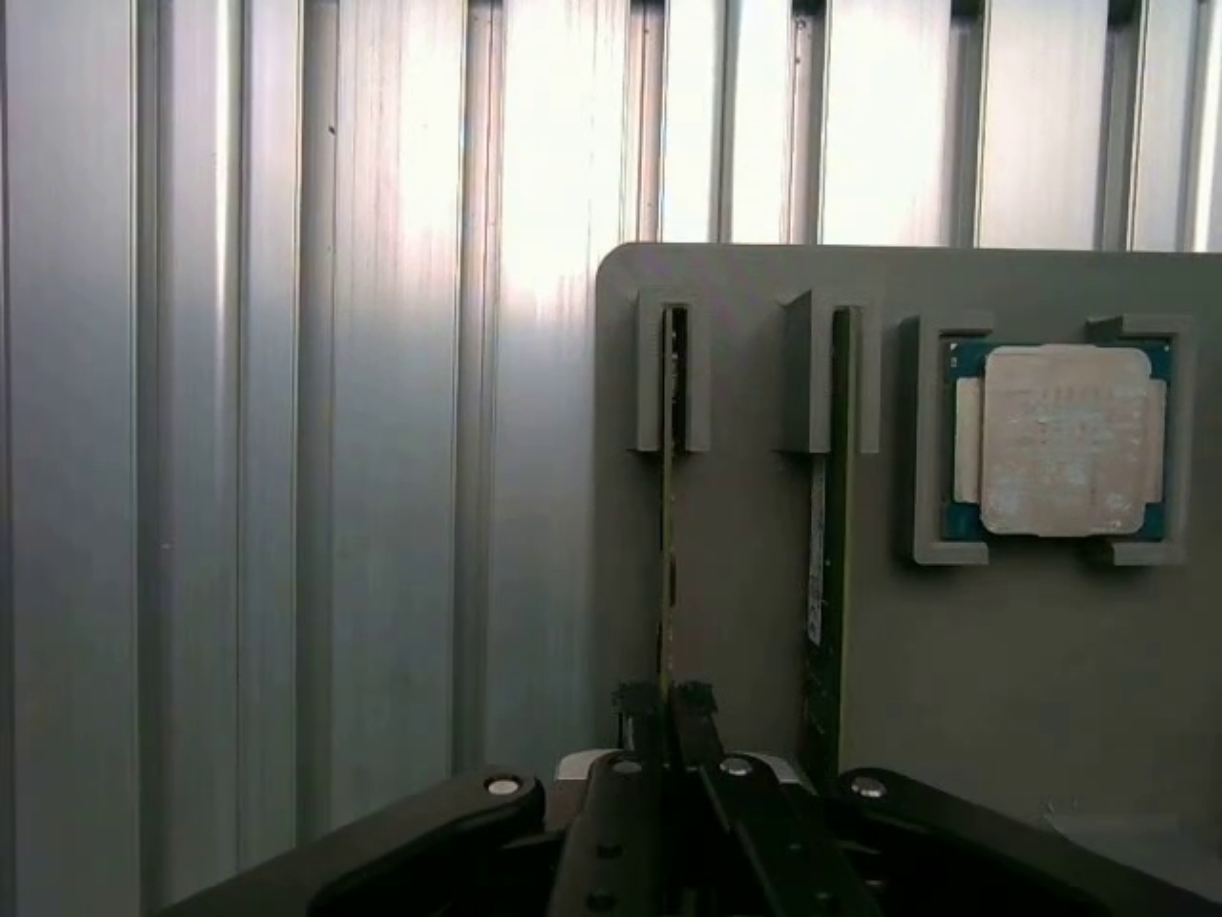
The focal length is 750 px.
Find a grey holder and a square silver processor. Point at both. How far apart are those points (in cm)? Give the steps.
Grey holder: pixel (745, 574), depth ≈ 18.2 cm
Square silver processor: pixel (1066, 436), depth ≈ 16.9 cm
Gap across the image ≈ 7.8 cm
Depth gap = 18.2 - 16.9 = 1.3 cm
Straight-line distance = √(gap across the image² + depth gap²) = √(7.8² + 1.3²) = 7.9 cm
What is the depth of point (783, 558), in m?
0.182
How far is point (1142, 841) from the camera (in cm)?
18.2
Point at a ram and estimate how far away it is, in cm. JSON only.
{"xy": [667, 478], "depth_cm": 16.5}
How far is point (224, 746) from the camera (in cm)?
18.6
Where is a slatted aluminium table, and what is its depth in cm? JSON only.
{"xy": [287, 478], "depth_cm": 18.5}
